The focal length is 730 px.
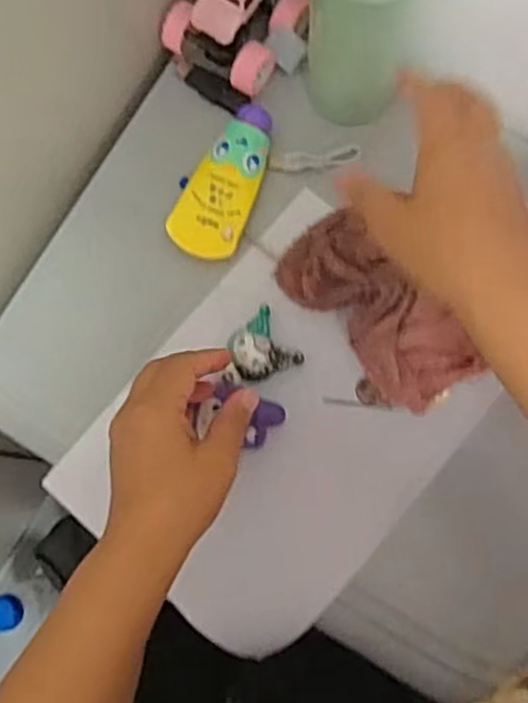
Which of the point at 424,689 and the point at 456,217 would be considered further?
the point at 424,689

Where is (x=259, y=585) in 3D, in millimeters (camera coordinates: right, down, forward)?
(-3, 173, 541)

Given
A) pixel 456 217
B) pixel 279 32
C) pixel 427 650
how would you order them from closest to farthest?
1. pixel 456 217
2. pixel 427 650
3. pixel 279 32

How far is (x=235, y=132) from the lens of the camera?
53.6cm

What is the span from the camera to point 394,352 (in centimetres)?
48.6

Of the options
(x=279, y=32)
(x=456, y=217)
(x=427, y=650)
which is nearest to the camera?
(x=456, y=217)

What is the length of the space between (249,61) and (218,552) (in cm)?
36.5

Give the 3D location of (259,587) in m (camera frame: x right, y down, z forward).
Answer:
(-0.003, 0.175, 0.540)

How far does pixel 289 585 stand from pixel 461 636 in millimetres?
203

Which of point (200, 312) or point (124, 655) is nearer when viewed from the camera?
point (124, 655)

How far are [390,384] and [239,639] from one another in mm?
219

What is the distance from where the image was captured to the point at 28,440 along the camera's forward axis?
550mm

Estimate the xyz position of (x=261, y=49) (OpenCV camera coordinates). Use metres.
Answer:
(-0.002, -0.226, 0.543)

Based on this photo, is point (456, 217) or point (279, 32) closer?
point (456, 217)

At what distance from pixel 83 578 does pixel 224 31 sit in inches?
15.09

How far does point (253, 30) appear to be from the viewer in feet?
1.830

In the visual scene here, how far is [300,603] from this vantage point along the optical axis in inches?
21.43

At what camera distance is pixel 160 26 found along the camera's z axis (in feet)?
1.816

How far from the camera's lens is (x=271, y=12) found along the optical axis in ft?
1.812

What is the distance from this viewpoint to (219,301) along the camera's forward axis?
0.546 metres

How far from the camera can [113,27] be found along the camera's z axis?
528mm

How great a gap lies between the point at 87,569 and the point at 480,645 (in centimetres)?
42.3

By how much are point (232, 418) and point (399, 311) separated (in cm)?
13.9
